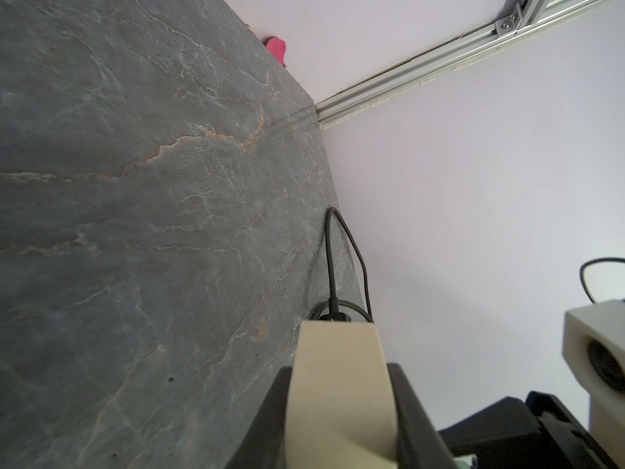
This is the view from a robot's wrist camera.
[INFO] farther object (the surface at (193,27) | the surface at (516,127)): the surface at (516,127)
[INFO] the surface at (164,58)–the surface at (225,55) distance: 86 mm
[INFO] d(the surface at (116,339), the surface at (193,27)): 222 mm
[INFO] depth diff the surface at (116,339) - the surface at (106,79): -24 mm
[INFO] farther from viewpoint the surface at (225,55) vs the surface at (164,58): the surface at (225,55)
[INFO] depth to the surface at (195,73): 209 mm
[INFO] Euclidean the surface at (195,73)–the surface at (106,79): 77 mm
